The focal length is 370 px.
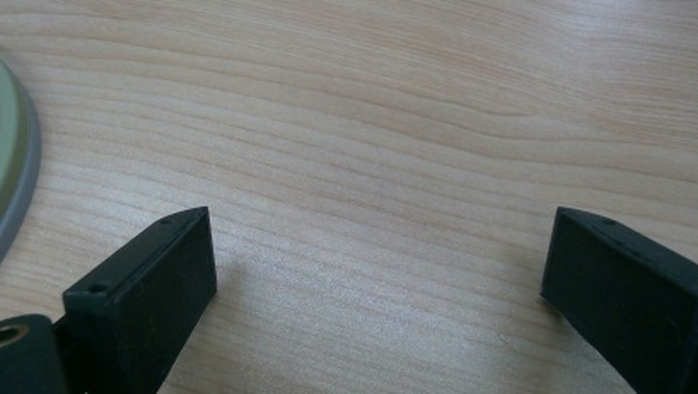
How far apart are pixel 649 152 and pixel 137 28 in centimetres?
19.2

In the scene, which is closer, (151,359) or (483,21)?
(151,359)

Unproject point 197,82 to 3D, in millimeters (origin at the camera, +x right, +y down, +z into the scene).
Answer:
(-55, -41, 133)

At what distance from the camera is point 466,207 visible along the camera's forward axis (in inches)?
4.30

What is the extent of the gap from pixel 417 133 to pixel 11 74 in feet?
0.460

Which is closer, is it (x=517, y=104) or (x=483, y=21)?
(x=517, y=104)

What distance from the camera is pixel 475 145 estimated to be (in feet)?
0.393

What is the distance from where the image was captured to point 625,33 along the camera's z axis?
146 mm

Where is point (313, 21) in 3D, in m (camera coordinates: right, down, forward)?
(-0.014, -0.071, 0.150)

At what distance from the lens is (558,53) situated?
141 millimetres

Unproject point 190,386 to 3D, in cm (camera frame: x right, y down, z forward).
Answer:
(-3.7, 4.5, 8.7)

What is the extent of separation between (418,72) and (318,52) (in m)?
0.039

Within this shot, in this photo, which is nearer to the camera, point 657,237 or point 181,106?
point 657,237

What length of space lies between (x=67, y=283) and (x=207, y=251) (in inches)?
1.92

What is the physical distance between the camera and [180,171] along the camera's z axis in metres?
0.115

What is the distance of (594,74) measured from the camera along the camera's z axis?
0.135 meters

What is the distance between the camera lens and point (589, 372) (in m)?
0.088

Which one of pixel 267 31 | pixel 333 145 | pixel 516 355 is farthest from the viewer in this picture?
pixel 267 31

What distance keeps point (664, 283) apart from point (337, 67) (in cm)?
11.5

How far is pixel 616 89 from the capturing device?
0.132m

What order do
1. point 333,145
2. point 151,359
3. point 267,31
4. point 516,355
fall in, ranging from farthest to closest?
point 267,31, point 333,145, point 516,355, point 151,359

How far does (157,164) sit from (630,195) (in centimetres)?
14.6

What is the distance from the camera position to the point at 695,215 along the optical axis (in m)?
0.108
